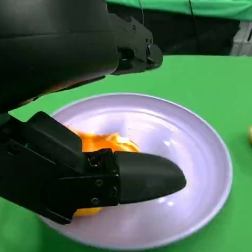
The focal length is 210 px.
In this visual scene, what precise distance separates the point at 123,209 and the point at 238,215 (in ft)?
0.315

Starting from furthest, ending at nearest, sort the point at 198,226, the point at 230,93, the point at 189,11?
the point at 189,11, the point at 230,93, the point at 198,226

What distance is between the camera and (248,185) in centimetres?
19.7

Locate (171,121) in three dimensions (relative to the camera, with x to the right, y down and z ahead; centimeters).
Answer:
(5.8, -0.6, 26.6)

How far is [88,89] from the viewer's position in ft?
1.187

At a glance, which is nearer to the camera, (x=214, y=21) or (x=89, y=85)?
(x=89, y=85)

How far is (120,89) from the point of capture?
1.186ft

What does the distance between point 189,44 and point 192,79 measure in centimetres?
51.9

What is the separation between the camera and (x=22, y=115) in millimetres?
290

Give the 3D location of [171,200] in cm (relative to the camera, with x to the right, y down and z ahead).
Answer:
(3.9, 6.5, 18.0)

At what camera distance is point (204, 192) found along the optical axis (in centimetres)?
18.2

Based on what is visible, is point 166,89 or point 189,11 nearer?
point 166,89

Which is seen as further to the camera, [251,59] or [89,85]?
[251,59]

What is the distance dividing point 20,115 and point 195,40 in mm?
772

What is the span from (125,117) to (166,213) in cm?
14.0

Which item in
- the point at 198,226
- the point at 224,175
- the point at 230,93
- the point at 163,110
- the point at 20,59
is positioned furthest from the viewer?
the point at 230,93

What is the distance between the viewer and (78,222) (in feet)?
0.504

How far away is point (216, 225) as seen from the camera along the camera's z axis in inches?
6.46

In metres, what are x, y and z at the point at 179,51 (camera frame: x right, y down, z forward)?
(0.222, -0.311, 0.859)

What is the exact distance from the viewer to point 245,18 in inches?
31.29

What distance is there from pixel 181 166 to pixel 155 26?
725mm

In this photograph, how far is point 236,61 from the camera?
496 millimetres

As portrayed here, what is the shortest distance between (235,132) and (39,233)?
245mm
